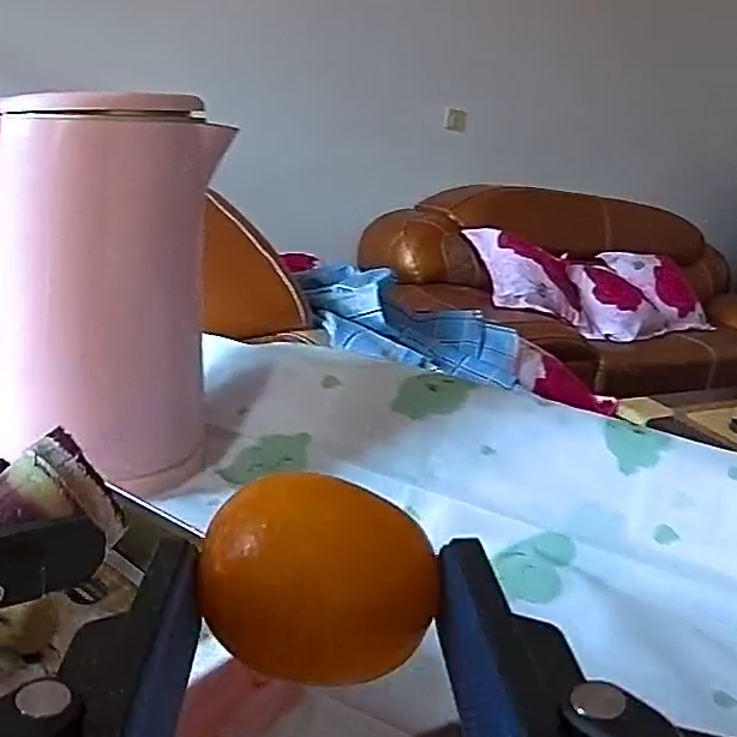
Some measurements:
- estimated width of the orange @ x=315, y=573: 4 centimetres
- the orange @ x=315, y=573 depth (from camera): 11 centimetres
